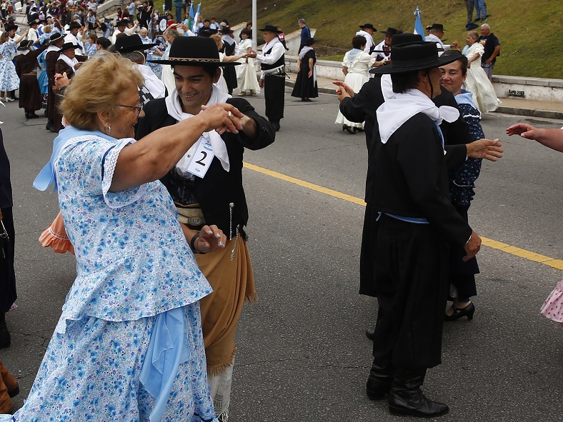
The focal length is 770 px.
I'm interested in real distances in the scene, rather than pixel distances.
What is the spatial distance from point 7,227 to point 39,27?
17739mm

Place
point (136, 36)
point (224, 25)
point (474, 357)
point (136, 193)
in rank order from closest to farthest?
point (136, 193), point (474, 357), point (136, 36), point (224, 25)

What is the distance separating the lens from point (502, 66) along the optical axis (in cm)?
1955

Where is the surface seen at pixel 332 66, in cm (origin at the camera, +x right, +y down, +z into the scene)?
(151, -437, 2309)

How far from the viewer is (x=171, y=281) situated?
9.18 ft

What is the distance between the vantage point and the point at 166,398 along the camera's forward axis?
110 inches

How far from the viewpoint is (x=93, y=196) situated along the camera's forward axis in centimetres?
268

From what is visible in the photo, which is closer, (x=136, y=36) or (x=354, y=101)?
(x=354, y=101)

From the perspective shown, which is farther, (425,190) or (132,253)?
(425,190)

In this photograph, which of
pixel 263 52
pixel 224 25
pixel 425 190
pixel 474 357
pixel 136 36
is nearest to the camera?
pixel 425 190

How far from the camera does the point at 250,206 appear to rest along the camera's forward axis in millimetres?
8312

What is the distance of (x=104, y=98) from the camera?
8.84ft

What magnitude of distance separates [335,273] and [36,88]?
12101 mm

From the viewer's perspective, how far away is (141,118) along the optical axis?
12.5 feet

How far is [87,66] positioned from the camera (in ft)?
8.97

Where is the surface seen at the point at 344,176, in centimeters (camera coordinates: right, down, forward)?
(77, -45, 984)

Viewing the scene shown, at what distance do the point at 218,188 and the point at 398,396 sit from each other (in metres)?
1.53

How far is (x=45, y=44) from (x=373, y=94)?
542 inches

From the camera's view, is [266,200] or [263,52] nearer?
[266,200]

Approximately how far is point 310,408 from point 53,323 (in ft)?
6.87

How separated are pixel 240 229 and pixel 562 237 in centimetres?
442

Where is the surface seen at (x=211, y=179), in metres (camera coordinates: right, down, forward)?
(-0.32, -0.14, 3.42)

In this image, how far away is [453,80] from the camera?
521cm
